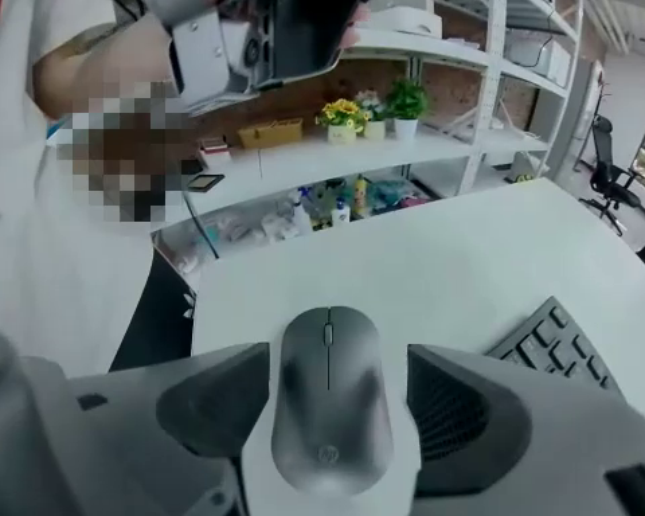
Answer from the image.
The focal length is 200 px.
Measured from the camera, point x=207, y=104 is 9.1 cm away.
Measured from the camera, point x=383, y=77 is 94.7 cm away.
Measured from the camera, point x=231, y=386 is 7.0 cm away.
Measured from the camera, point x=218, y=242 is 114.4 cm away.
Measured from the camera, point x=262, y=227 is 116.1 cm away.
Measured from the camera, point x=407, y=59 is 83.8 cm away.
